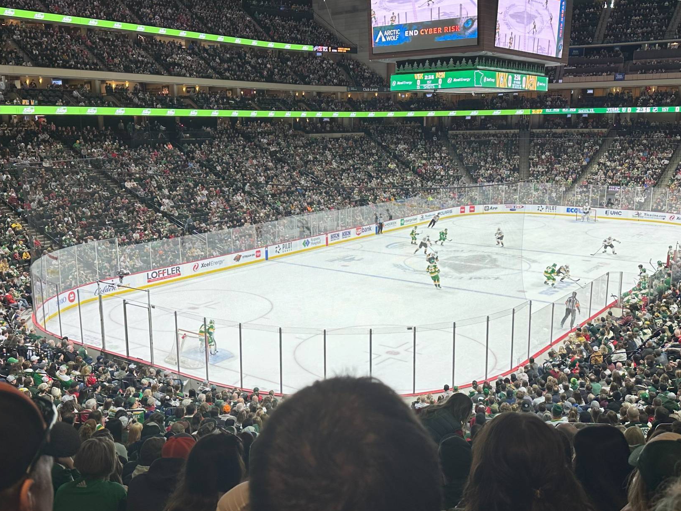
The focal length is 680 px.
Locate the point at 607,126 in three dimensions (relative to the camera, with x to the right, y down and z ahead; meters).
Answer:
(22.20, -10.71, 57.41)

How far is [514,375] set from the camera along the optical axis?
1326cm

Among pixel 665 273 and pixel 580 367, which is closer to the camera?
pixel 580 367

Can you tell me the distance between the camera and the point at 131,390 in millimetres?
12097

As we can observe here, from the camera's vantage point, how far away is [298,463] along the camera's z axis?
51.6 inches

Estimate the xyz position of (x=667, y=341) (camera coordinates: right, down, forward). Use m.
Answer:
(6.94, 1.82, 14.67)

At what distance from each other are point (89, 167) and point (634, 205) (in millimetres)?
30948

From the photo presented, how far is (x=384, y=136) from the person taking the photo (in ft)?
186

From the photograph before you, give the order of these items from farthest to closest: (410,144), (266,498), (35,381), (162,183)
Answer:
1. (410,144)
2. (162,183)
3. (35,381)
4. (266,498)

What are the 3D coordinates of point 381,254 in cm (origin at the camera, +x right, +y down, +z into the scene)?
(184, -5, 3069)

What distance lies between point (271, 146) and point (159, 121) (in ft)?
24.8

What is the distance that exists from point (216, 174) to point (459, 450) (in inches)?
1436

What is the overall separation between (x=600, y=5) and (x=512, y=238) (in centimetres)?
4330

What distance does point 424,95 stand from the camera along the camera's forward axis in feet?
198

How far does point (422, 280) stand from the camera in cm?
2621

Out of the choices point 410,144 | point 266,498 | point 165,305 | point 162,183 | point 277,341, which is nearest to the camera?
point 266,498

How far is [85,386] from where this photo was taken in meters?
12.4

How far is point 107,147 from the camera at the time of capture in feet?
120

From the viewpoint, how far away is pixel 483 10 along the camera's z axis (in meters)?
24.7

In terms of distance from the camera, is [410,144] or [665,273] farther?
[410,144]

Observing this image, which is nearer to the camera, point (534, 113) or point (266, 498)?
point (266, 498)

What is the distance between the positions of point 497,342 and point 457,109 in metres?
43.1

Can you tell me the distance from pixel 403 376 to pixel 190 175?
24.9 meters
